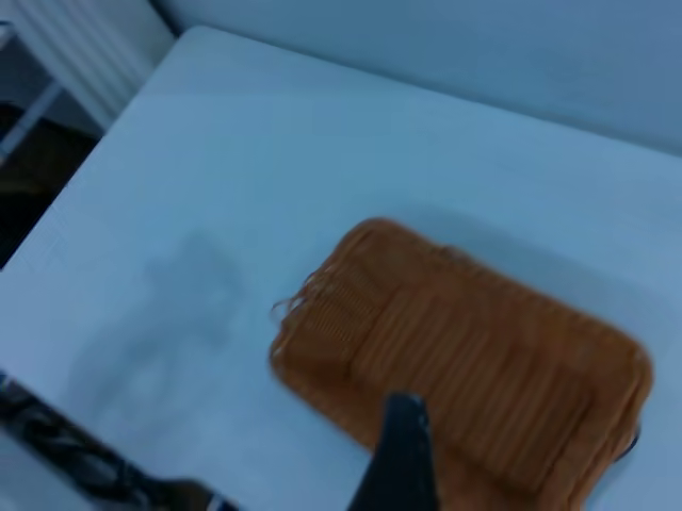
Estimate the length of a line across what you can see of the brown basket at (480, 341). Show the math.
Physical span ≈ 31.8 cm
Edge pixels: (288, 300), (613, 459)
Apparent span = sqrt((613 - 288)^2 + (459 - 300)^2) = 362 px
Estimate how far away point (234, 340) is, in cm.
78.0
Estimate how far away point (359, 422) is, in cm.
57.7
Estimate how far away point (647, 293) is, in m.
0.66
